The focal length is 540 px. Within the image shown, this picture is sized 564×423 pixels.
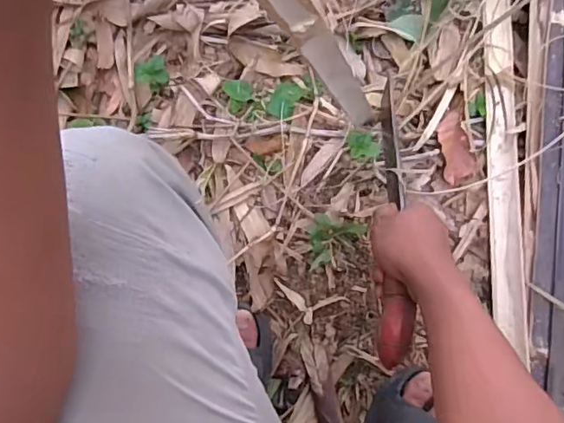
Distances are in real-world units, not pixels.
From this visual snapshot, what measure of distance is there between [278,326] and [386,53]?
380mm

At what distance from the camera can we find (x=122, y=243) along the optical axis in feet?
0.899

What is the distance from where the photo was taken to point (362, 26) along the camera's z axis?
2.239 feet

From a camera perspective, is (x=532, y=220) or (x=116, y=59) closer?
(x=532, y=220)

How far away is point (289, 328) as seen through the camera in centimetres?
65.5

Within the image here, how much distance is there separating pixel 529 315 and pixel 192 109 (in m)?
0.483

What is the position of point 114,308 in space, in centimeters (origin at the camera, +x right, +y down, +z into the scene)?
(-8.5, 4.9, 27.2)

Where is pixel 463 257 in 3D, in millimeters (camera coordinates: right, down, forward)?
(221, 57, 663)

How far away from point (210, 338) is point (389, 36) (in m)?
0.529

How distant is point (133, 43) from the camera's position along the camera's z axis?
701 mm

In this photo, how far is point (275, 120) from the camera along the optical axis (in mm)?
681

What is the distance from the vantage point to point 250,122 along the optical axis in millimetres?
685

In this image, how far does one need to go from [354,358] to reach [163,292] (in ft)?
1.347

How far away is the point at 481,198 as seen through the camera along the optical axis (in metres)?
0.669

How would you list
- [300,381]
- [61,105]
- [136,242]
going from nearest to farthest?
[136,242] → [300,381] → [61,105]

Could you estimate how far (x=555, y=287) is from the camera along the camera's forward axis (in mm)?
632

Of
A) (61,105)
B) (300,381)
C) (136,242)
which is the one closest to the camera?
(136,242)

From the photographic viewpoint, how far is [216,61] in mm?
720

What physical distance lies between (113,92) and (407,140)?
1.285 ft

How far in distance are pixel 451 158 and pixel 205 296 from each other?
444 millimetres

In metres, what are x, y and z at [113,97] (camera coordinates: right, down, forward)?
(-0.226, -0.153, 0.718)

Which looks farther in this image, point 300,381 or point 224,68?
point 224,68
